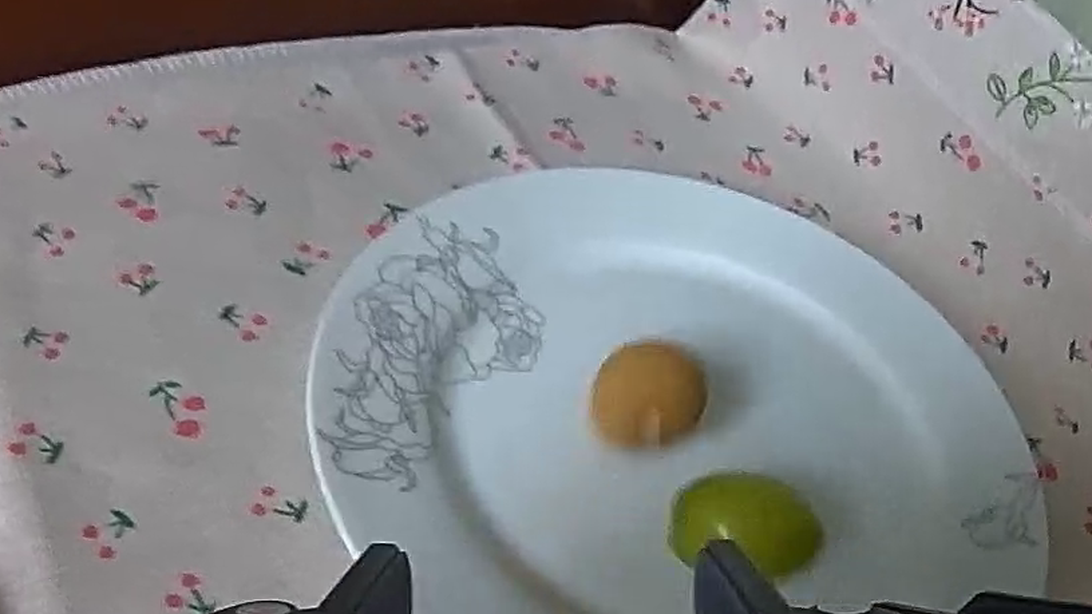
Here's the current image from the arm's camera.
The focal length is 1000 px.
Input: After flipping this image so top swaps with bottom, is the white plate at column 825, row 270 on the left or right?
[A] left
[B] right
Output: B
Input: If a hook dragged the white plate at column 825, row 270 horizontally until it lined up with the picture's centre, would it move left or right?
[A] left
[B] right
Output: A
